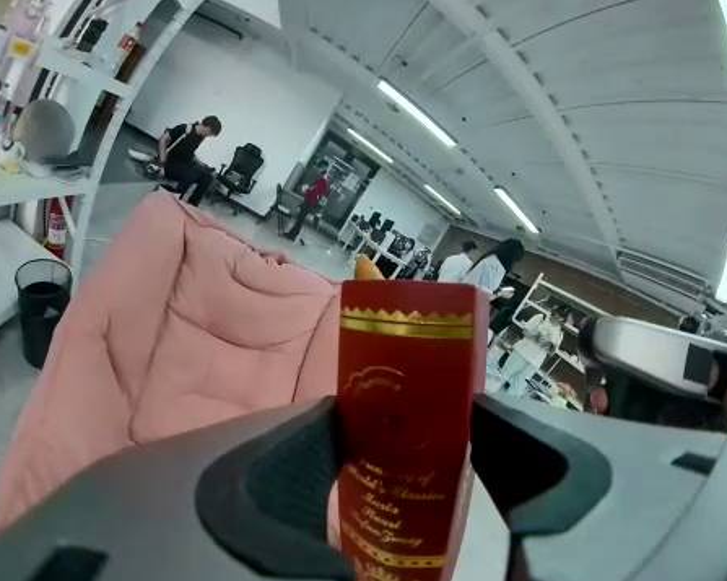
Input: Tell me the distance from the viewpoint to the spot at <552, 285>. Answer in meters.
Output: About 3.51 m.
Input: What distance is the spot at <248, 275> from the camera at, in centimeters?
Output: Somewhere near 54 cm.
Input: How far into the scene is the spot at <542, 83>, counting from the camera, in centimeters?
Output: The depth is 134 cm.
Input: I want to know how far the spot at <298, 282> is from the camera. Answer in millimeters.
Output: The spot at <298, 282> sits about 607 mm away.
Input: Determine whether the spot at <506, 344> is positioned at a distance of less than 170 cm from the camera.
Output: No.
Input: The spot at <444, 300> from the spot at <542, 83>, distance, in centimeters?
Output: About 262 cm.
